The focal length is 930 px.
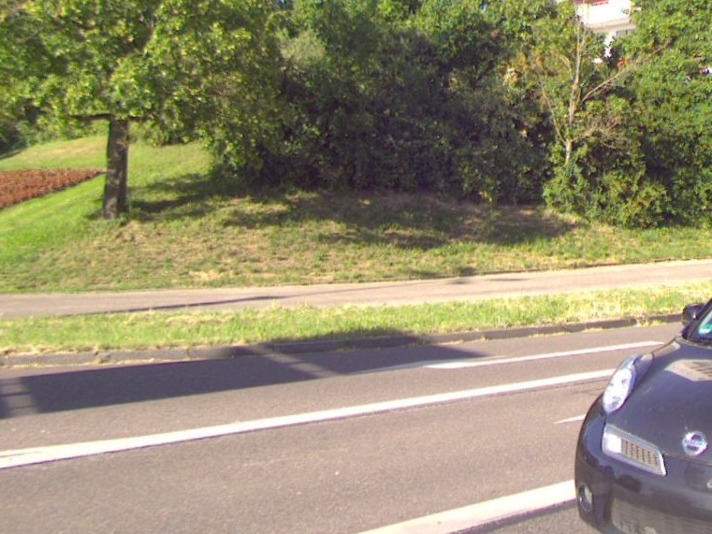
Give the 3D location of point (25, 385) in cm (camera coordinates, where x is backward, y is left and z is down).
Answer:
(-958, 314, 109)

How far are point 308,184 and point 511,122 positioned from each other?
6.70 m

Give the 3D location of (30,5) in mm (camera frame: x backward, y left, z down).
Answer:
(-19765, 6503, -5143)

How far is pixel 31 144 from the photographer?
3761 centimetres

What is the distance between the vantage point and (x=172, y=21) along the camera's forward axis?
764 inches

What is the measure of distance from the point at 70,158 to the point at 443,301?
20239 mm

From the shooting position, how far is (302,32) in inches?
1343

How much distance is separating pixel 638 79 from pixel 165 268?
18.1 metres

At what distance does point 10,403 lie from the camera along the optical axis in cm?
866

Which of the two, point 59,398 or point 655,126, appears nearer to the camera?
point 59,398

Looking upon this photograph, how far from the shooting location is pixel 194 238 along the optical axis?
76.5 feet

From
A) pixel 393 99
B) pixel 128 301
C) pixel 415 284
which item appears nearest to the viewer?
pixel 128 301

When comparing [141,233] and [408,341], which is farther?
[141,233]

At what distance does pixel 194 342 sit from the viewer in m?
11.5

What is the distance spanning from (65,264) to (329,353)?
12401 millimetres

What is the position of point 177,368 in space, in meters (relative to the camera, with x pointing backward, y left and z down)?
(-10.50, 1.89, 1.05)

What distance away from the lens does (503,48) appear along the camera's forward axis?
31122 mm

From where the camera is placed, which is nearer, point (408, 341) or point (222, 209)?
point (408, 341)

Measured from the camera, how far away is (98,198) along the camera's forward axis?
26.3 m

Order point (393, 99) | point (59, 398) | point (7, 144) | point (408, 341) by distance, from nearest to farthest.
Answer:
point (59, 398) → point (408, 341) → point (393, 99) → point (7, 144)

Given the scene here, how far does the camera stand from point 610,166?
28.9 meters

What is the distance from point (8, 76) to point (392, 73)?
38.9 ft

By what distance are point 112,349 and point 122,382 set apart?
1.75 meters
